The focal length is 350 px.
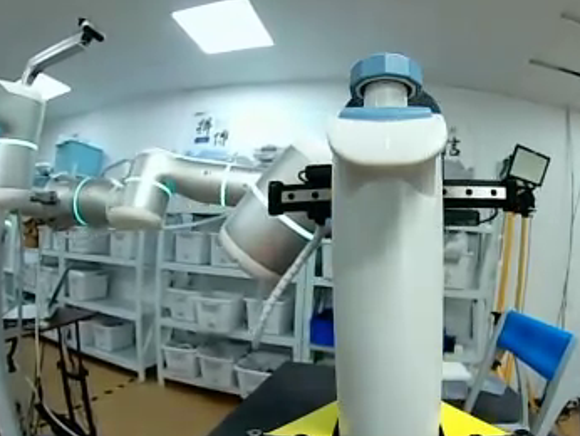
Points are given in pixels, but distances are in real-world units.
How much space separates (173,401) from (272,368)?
80.1 cm

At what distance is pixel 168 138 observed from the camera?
132.71 inches

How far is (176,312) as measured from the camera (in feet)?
8.37

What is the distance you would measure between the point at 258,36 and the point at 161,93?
1609 mm

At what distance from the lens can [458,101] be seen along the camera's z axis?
261.3 cm

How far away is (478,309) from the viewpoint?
2246mm

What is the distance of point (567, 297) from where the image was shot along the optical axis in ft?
6.94

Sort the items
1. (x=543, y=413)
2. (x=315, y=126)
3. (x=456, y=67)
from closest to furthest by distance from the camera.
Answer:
1. (x=543, y=413)
2. (x=456, y=67)
3. (x=315, y=126)

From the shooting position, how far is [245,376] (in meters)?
2.13

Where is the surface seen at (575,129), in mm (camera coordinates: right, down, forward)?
(2374, -904, 2280)

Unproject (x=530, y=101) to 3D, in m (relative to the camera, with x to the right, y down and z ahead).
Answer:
(1.961, -1.114, 2.433)

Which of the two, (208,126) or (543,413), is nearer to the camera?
(543,413)

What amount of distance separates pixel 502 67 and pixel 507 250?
4.758 feet

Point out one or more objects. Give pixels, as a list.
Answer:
- pipette (384,388)

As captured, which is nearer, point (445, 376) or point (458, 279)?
point (445, 376)

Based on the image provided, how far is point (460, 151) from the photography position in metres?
2.55

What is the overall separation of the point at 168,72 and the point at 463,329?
343.6 cm

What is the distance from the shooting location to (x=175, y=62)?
9.482ft
